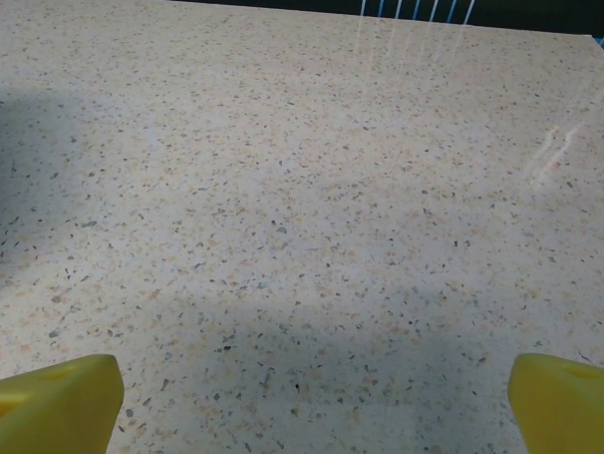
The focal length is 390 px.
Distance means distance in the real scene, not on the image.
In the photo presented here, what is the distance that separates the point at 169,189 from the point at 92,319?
0.084m

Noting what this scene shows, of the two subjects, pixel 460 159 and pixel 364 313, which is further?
pixel 460 159

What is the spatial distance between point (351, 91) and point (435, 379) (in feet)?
0.717

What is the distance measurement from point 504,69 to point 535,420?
339 millimetres

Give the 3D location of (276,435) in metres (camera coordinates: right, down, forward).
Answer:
(-0.010, 0.079, 0.147)

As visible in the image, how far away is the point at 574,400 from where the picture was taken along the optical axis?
0.071m

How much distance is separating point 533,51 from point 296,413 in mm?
391

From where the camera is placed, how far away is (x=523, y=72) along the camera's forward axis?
0.338 meters

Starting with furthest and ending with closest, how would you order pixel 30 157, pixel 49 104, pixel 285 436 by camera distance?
pixel 49 104
pixel 30 157
pixel 285 436

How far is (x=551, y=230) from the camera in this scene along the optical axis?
221 millimetres

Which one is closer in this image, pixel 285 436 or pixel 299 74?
pixel 285 436

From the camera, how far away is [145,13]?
0.364 m

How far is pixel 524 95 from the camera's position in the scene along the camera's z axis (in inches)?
12.37

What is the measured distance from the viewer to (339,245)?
0.675 ft

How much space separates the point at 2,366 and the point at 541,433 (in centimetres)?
18.9

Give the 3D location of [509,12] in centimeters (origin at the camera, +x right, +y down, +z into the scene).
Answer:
(21.8, -22.5, 40.2)

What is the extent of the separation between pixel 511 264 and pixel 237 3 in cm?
37.0

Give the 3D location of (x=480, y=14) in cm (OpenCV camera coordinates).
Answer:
(18.8, -22.3, 40.5)

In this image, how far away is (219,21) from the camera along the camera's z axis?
0.363 m

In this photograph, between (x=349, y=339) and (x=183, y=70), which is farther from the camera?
(x=183, y=70)

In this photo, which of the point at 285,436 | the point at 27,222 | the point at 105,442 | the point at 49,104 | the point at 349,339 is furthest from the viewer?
the point at 49,104

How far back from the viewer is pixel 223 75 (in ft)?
0.997

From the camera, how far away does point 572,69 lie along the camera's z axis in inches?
13.71
